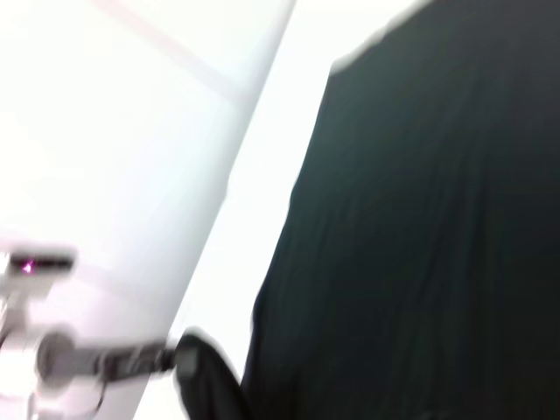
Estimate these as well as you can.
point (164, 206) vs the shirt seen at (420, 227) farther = point (164, 206)
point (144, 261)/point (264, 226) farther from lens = point (144, 261)
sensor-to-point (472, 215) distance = 15.8 in
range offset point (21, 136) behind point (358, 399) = 14.6 in
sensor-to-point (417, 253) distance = 17.0 in
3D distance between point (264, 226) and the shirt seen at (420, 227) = 11.6 in
